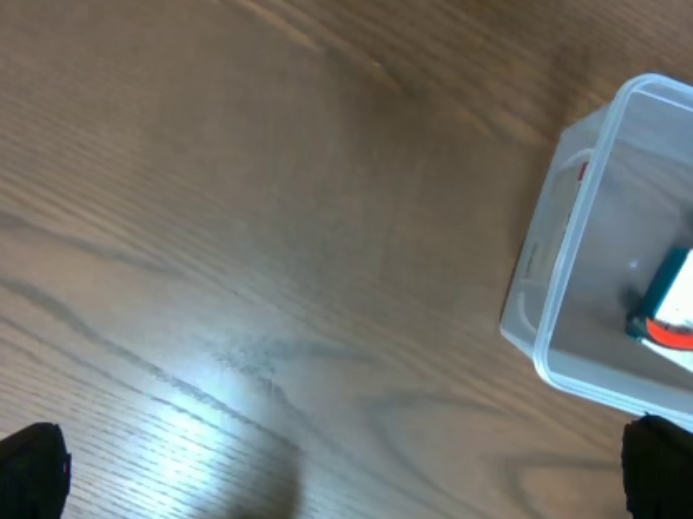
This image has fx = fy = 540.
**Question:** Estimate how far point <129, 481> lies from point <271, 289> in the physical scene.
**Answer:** 16.6 cm

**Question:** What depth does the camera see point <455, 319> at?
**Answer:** 39.2 cm

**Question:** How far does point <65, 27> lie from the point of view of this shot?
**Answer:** 36.5 cm

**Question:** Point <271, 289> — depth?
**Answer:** 38.2 cm

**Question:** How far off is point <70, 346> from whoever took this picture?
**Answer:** 37.5 cm

